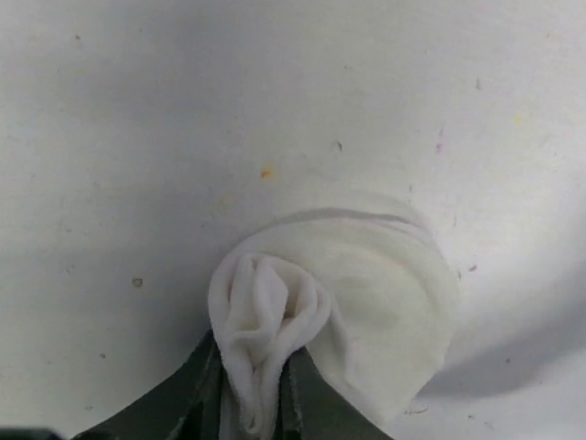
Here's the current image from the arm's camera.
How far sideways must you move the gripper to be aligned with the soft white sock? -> 3.0 centimeters to the right
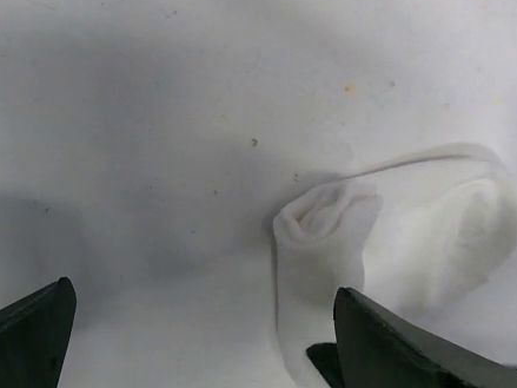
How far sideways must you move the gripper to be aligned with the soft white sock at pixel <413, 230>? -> 10.2 centimeters to the right
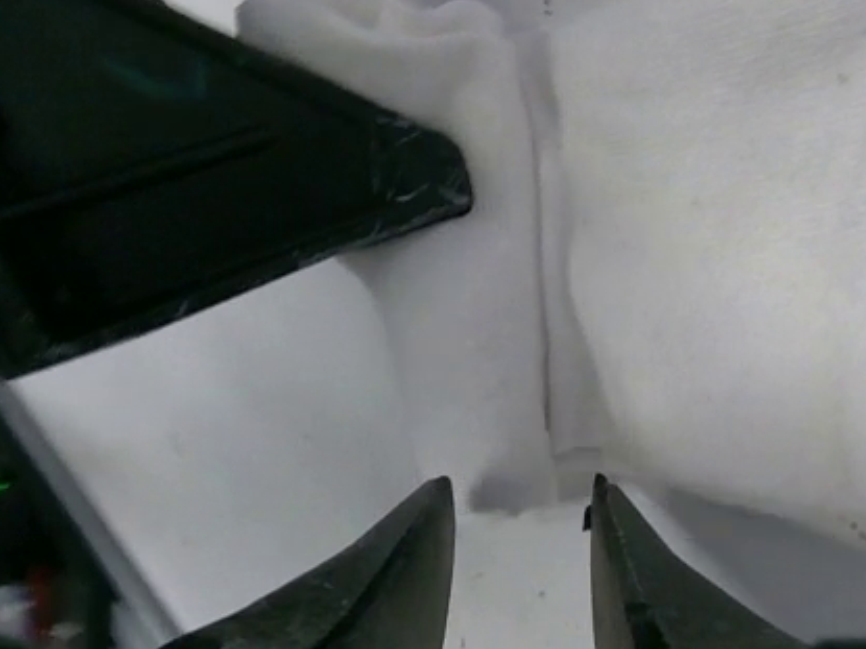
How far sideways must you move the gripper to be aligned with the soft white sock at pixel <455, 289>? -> 1.4 centimeters to the left
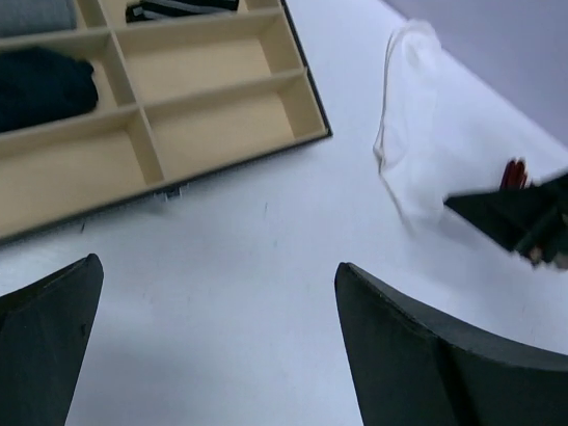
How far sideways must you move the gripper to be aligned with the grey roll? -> 14.2 centimeters to the left
